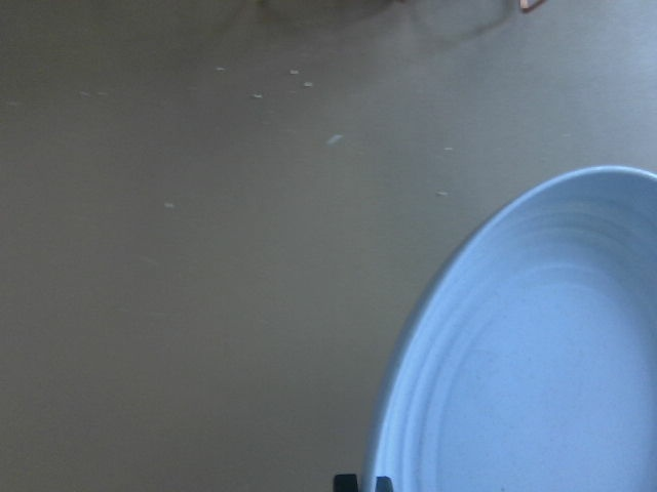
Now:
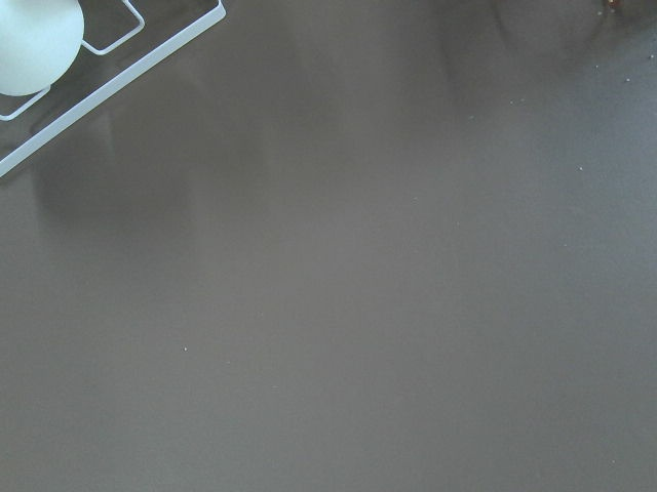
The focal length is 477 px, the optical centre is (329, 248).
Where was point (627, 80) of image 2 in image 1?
[258, 97]
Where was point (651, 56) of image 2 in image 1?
[292, 72]
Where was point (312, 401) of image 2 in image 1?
out of view
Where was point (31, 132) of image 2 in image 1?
out of view
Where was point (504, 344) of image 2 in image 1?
[10, 462]
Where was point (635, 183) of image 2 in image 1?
[246, 238]
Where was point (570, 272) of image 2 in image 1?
[133, 354]
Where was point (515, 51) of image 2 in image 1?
[105, 21]
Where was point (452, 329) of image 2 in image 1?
out of view
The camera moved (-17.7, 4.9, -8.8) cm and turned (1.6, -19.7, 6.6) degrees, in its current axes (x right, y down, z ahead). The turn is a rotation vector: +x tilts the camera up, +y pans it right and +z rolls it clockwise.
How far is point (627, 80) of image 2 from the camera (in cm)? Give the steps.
In image 1: (258, 97)
Lens distortion: small
With the camera's turn undone = (258, 97) rotated by (-1.6, 19.7, -6.6) degrees = (407, 111)
Disparity in x = 407 − 627 = -220 px
Pixels from centre = 407 − 329 = 78 px
Depth = (focal length × move right − pixels from centre × move ahead) / disparity = (477 × (-17.7) − 78 × (-8.8)) / (-220) = (-8442.9 − (-686.4)) / (-220) = -7756.5 / (-220) = 35.3 cm
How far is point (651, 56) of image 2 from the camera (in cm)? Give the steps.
In image 1: (292, 72)
Lens distortion: small
With the camera's turn undone = (292, 72) rotated by (-1.6, 19.7, -6.6) degrees = (438, 79)
Disparity in x = 438 − 651 = -213 px
Pixels from centre = 438 − 329 = 109 px
Depth = (focal length × move right − pixels from centre × move ahead) / disparity = (477 × (-17.7) − 109 × (-8.8)) / (-213) = (-8442.9 − (-959.2)) / (-213) = -7483.7 / (-213) = 35.1 cm
